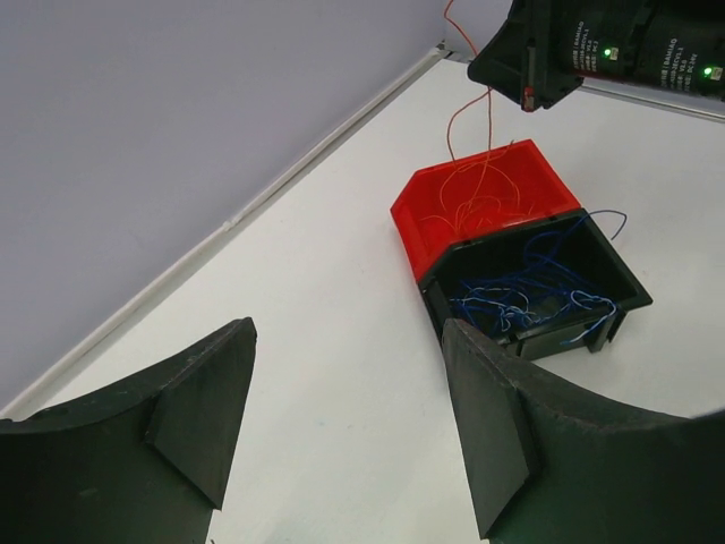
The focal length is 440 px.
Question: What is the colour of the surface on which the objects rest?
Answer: The objects rest on a plain white surface.

Question: What's the camera's distance to the red bin near column 420, row 232, in centimetres? Format: JSON
Answer: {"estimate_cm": 52.5}

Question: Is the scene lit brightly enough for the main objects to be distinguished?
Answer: Yes, the scene is lit well enough for the main objects to be clearly distinguished.

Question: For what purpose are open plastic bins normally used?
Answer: Open plastic bins are normally used for storing and sorting small items.

Question: Is the black bin near column 619, row 283 nearer than 20 centimetres to the camera or not? Format: JSON
Answer: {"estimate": false}

